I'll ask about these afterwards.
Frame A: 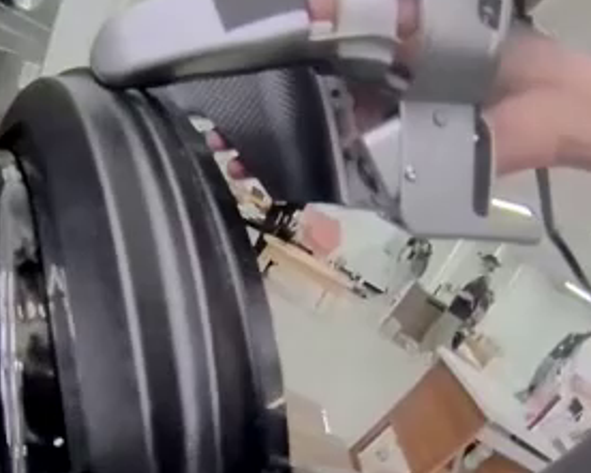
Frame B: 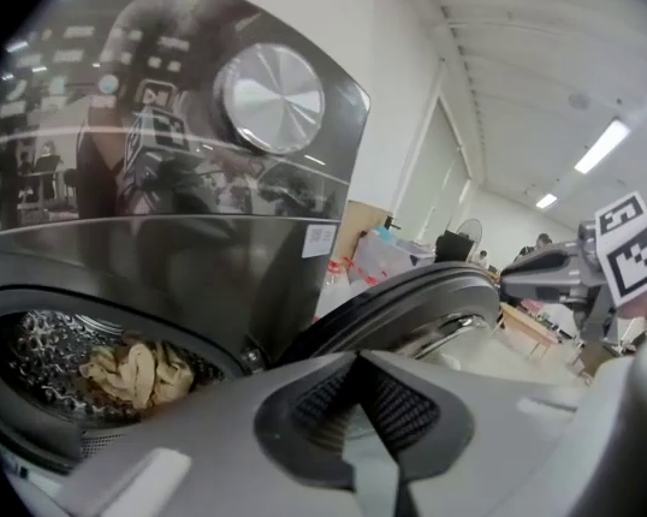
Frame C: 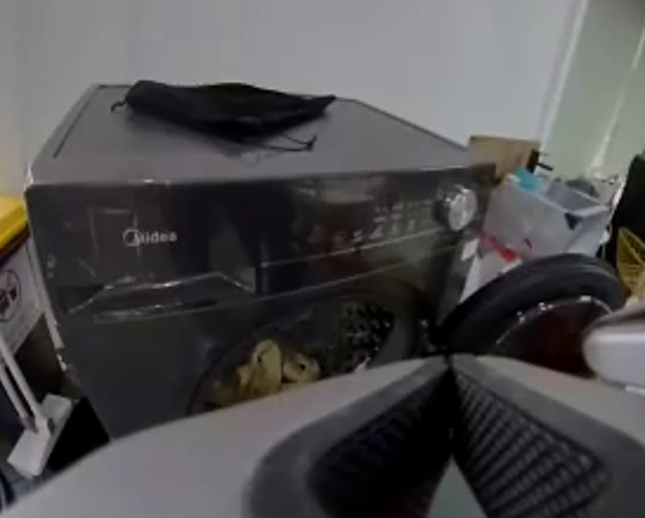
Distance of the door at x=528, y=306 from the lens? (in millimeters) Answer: 559
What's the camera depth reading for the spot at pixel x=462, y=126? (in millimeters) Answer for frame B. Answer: 1865
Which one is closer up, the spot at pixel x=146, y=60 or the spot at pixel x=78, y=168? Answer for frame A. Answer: spot at pixel x=78, y=168
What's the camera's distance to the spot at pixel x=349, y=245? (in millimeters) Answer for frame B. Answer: 1367
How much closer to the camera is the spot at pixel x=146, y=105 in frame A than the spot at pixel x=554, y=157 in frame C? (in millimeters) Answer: 2029
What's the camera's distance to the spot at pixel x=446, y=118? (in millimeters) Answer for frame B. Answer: 1724
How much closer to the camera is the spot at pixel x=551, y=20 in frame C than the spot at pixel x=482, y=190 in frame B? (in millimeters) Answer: 2396
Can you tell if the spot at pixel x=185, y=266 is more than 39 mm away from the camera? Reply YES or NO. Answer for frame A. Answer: YES
